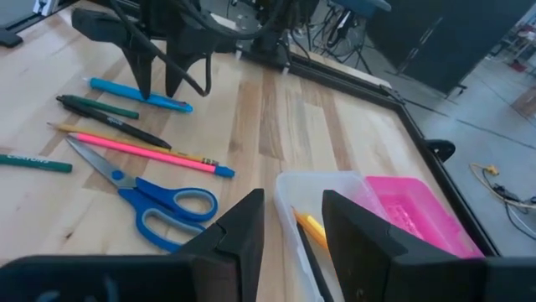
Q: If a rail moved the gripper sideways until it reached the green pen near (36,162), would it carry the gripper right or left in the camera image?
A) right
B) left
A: B
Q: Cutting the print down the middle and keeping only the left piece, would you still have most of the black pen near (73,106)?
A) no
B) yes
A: B
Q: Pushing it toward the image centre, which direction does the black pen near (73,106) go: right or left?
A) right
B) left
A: A
